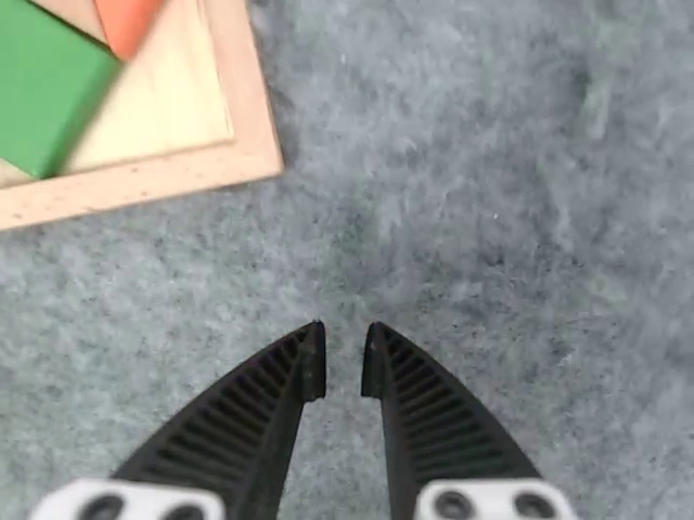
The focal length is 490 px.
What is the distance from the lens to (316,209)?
13.8cm

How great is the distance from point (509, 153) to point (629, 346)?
0.069 meters

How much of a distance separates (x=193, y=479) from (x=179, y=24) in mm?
107

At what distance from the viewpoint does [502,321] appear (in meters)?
0.145

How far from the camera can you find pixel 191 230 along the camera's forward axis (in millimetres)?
137

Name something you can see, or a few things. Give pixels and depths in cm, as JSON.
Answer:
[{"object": "tray", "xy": [233, 108], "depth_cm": 12.7}]

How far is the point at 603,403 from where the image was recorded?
0.150 m

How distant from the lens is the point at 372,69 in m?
0.135

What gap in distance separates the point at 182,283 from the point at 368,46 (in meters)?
0.083

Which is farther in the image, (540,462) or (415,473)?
(540,462)

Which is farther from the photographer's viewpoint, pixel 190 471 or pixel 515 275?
pixel 515 275

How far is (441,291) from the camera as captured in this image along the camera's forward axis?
143mm

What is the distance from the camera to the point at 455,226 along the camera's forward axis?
0.141 meters

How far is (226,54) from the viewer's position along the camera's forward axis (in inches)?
4.97

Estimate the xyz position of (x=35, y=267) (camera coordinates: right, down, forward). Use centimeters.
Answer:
(-8.4, 0.3, 13.5)

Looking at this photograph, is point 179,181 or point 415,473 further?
point 179,181

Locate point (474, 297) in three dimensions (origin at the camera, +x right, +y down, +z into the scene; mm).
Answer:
(38, 12, 143)

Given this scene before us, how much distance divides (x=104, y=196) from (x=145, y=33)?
0.043 metres
